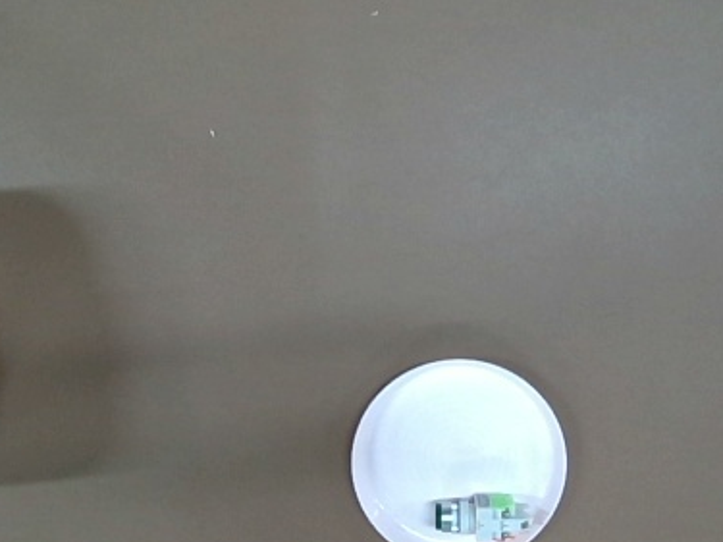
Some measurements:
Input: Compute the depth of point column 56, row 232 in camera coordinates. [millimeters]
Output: 669 mm
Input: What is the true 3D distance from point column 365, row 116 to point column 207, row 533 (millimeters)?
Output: 393 mm
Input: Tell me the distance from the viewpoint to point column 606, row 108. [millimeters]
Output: 611 mm
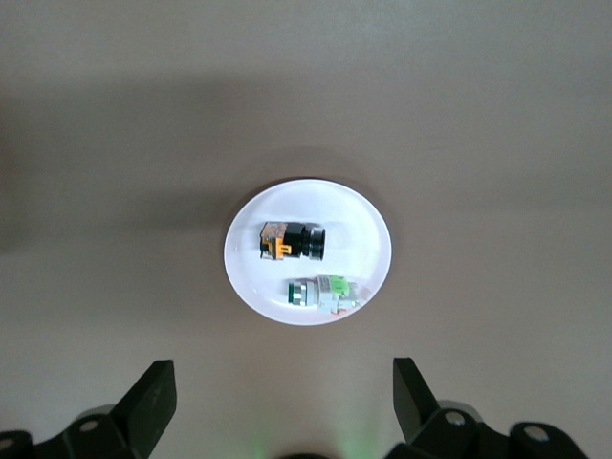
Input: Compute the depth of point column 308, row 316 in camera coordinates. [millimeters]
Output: 445 mm
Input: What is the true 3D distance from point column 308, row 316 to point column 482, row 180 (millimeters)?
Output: 249 mm
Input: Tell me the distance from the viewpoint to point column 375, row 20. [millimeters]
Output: 325 mm
